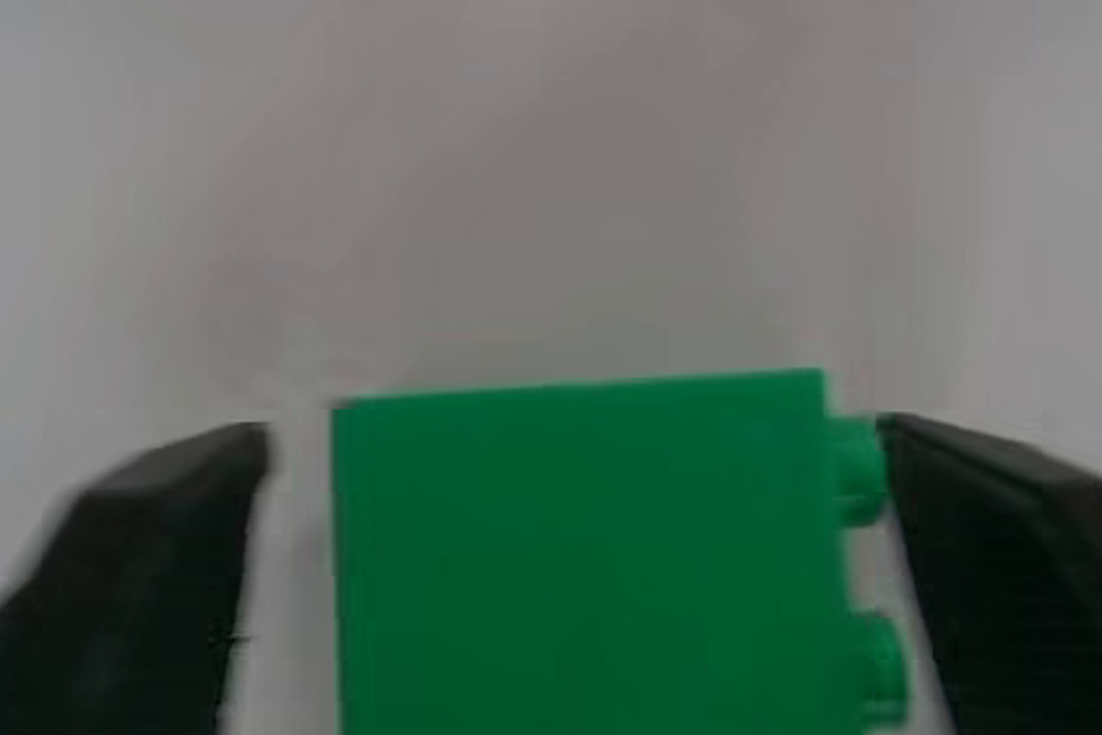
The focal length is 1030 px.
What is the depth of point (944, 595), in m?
0.09
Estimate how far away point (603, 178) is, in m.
0.11
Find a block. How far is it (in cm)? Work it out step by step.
Position in the image: (595, 600)
Opposite edges: (337, 617), (847, 584)
Span in pixels = √((847 - 337)² + (617 - 584)²) = 511 px
Physical span ≈ 3.9 cm
Distance = focal length · physical span / span in pixels = 1030 · 3.9 / 511 = 7.9 cm
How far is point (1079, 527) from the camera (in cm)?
7.2
